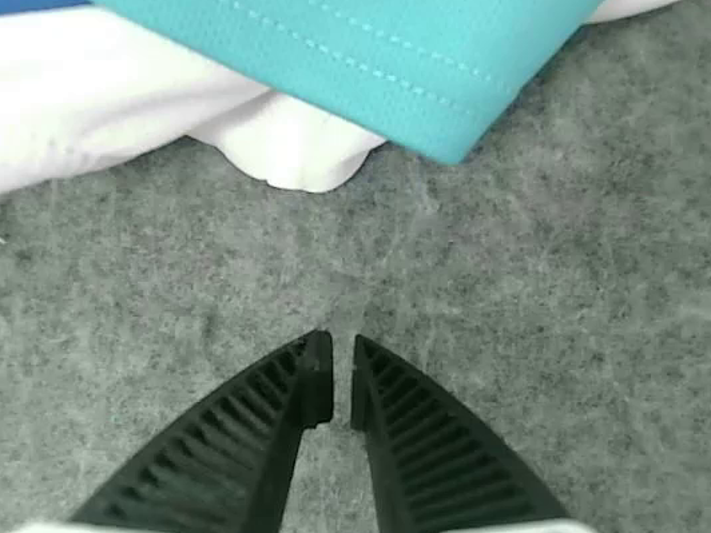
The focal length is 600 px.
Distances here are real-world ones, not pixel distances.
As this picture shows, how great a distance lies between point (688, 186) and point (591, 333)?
4.1 cm

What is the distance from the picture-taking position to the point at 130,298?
0.143 metres

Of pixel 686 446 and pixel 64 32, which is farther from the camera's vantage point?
pixel 686 446

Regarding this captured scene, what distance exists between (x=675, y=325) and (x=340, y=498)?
0.085 meters

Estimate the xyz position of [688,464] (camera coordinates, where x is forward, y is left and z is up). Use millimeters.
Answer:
(132, -73, -44)

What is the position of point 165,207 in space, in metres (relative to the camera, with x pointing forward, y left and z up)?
(0.145, 0.045, 0.014)

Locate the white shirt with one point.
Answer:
(96, 107)

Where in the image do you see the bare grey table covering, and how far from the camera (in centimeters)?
[576,239], 13.8 centimeters

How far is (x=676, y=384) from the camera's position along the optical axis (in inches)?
5.25

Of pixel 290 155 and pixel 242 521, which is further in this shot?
pixel 290 155

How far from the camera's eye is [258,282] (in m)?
0.142

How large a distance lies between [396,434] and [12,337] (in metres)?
0.099

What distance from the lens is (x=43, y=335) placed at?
0.472 ft

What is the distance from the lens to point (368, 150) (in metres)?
0.134

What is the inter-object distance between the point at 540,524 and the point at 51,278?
0.396ft

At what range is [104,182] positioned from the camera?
0.146 metres

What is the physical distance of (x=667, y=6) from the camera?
0.461 feet

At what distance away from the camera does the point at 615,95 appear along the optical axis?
5.50 inches

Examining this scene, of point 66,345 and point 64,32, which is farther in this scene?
point 66,345
